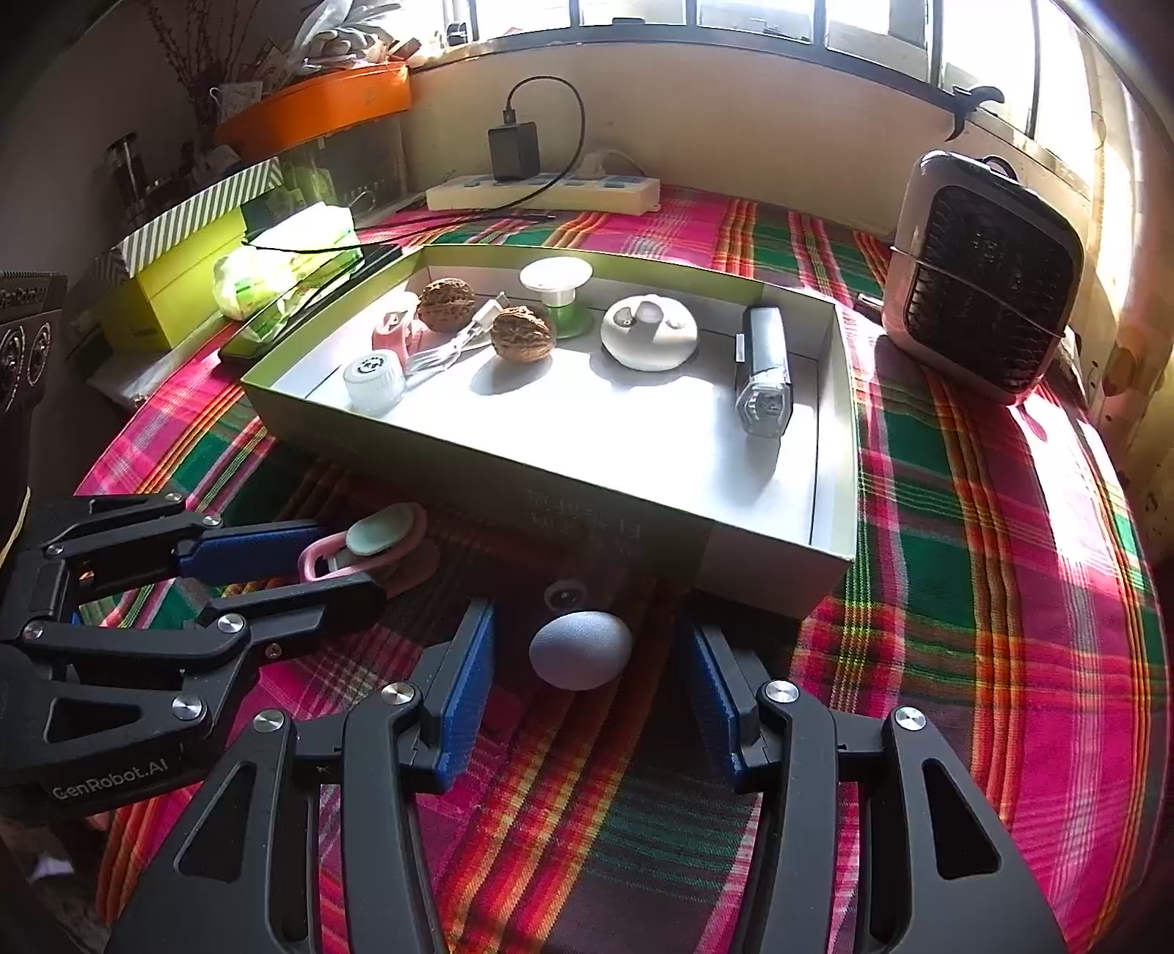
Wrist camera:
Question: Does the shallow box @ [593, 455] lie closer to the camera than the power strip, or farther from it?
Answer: Closer.

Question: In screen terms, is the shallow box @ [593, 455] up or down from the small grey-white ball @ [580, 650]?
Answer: Up.

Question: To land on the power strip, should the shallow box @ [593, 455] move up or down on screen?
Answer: Up.

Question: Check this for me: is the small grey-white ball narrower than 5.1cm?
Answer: Yes.

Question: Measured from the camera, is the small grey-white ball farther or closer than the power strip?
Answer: Closer.

